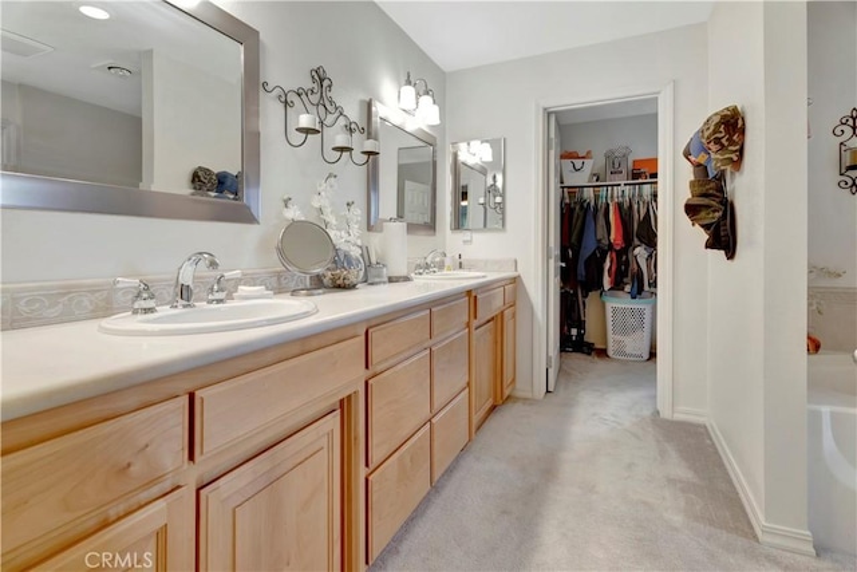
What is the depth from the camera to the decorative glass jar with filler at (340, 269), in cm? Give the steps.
Opposite edges: (322, 273), (364, 273)
True size parallel to the image plane ~ 17.6 cm
Size in the image = 364 - 322 = 42 px
Focal length ~ 410 px
Distance from the camera = focal length * true size / size in the image = 410 * 17.6 / 42 = 171.8 cm
